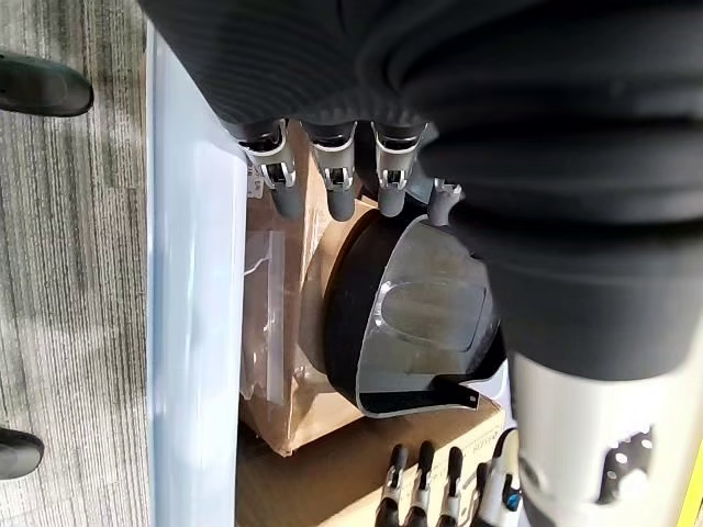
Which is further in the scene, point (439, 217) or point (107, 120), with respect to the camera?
point (107, 120)

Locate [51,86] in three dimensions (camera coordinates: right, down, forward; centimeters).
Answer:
(-41.0, -26.2, 45.5)

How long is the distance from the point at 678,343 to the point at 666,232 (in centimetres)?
1.9

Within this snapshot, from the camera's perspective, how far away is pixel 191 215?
0.354 ft

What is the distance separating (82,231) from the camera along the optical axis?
535 mm

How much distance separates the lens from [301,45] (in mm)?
58

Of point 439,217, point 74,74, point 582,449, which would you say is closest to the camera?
point 582,449

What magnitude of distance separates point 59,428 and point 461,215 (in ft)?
2.47

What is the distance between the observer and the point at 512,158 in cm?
4.9

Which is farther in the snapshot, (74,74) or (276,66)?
(74,74)

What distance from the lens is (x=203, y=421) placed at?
0.383 feet

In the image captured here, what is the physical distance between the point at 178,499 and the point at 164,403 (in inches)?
1.35

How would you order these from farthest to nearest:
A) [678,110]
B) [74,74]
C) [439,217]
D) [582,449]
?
1. [74,74]
2. [439,217]
3. [582,449]
4. [678,110]

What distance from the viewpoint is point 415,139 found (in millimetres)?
132

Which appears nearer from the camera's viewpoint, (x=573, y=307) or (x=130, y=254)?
(x=573, y=307)

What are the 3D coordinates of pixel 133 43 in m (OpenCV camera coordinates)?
(-0.351, -0.372, 0.534)

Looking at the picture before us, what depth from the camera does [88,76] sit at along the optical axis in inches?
19.83

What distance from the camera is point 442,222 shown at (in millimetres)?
177

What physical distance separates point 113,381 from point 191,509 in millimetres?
617

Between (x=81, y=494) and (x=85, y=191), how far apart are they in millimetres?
518

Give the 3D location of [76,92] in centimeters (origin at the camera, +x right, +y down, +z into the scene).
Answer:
(-39.8, -26.8, 48.3)

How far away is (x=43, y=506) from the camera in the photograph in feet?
1.83

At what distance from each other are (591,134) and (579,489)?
65mm
